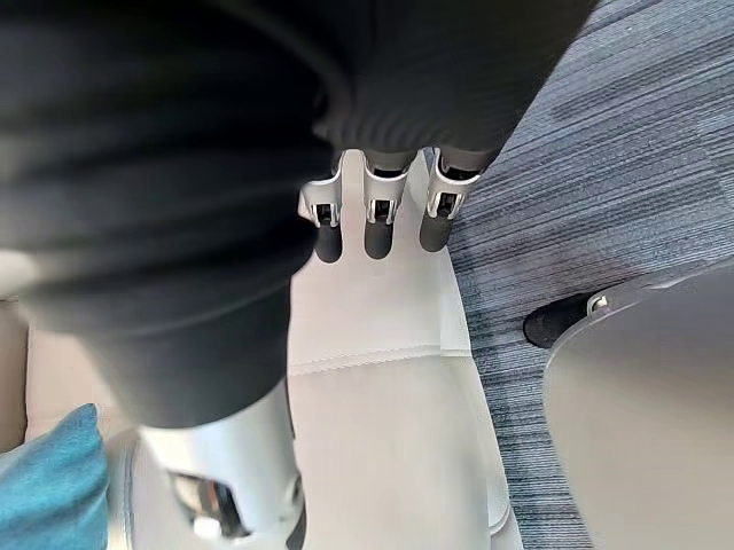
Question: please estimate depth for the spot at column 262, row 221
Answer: about 0.06 m

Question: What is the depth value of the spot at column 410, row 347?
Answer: about 0.32 m

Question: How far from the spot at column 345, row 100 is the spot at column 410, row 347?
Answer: about 0.28 m

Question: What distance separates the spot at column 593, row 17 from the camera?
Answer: about 0.56 m

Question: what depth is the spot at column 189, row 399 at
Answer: about 0.06 m

